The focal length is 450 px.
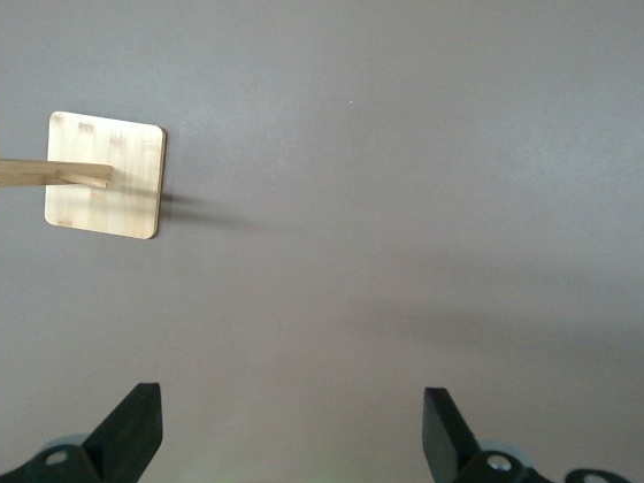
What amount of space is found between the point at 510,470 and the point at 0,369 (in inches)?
31.77

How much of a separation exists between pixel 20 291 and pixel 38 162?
29.2cm

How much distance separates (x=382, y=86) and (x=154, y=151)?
329 millimetres

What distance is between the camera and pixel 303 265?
2.134 ft

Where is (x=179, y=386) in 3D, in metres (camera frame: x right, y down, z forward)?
(-0.218, 0.224, 0.681)

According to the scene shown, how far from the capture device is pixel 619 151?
620mm

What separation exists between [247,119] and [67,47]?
269 mm

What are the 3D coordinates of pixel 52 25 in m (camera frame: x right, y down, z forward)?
(-0.372, -0.298, 0.610)

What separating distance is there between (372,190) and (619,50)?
0.383 m

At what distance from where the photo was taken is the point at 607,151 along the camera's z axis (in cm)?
62.0

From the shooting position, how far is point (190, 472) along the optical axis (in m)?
0.700

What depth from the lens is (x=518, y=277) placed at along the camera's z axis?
64.7cm

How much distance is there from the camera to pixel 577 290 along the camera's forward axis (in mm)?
648

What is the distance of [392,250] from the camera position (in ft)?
2.116

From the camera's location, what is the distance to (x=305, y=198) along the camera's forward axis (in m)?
0.637

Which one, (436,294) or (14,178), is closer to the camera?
(14,178)

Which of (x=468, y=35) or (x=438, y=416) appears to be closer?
(x=438, y=416)

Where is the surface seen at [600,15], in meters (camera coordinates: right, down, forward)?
(0.374, -0.303, 0.595)

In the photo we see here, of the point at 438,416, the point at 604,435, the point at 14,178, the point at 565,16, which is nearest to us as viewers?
the point at 438,416

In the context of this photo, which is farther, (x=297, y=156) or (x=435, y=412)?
(x=297, y=156)

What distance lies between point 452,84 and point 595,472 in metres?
0.587

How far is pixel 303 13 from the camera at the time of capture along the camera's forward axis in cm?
60.2

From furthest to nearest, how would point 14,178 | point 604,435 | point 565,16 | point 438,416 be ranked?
point 604,435 > point 565,16 > point 14,178 > point 438,416
